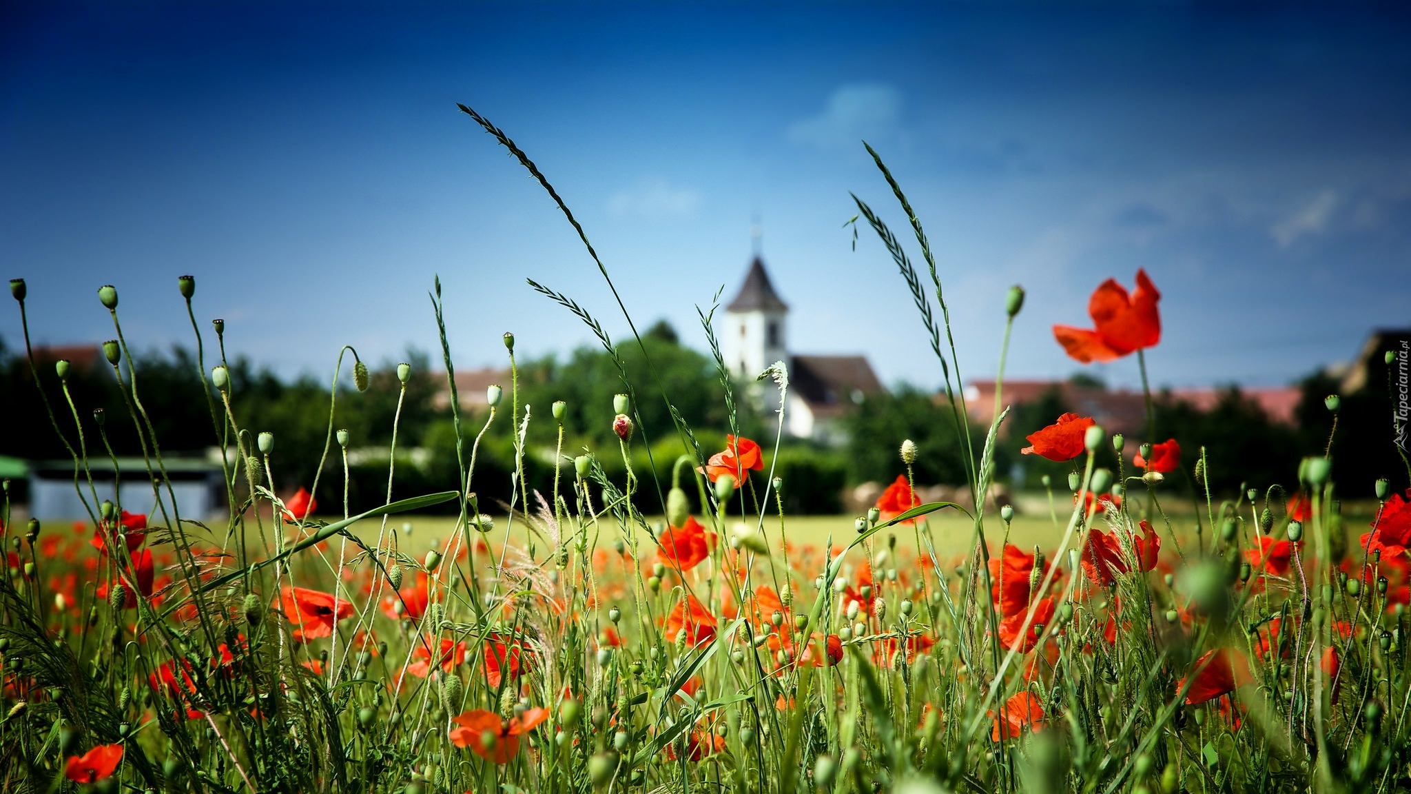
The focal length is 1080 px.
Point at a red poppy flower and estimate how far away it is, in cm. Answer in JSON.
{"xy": [1115, 322], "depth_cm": 69.2}
